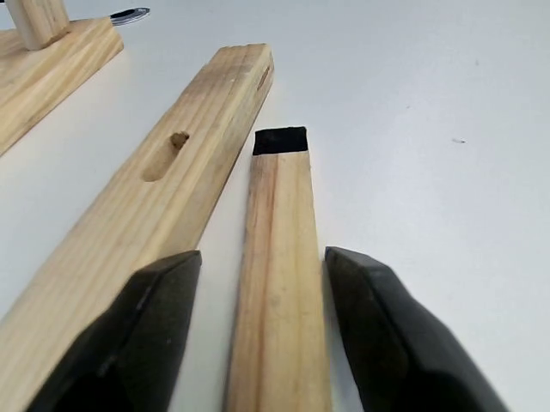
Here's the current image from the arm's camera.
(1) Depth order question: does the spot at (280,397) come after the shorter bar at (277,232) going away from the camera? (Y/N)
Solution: N
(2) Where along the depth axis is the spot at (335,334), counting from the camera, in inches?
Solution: It's about 3.4in away.
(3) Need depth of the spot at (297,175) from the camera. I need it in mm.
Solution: 117mm or so.
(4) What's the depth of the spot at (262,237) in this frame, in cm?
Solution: It's 9.8cm away.
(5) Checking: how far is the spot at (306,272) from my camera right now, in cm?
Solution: Estimated at 8.7cm.
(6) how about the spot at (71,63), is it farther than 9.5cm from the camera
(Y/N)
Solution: Y
